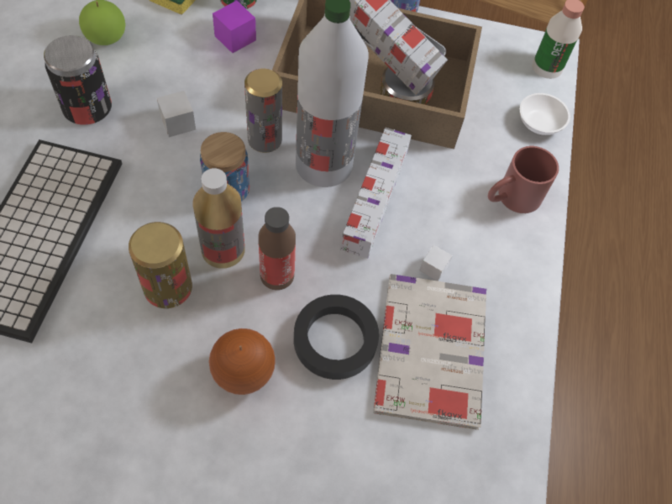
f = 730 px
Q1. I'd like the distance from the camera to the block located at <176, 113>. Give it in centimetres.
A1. 110.2 cm

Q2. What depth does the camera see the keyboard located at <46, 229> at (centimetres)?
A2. 101.9 cm

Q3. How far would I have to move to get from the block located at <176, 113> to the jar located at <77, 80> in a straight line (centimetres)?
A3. 14.6 cm

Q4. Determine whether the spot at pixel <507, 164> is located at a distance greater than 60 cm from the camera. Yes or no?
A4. Yes

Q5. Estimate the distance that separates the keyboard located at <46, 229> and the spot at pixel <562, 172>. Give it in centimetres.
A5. 77.3 cm

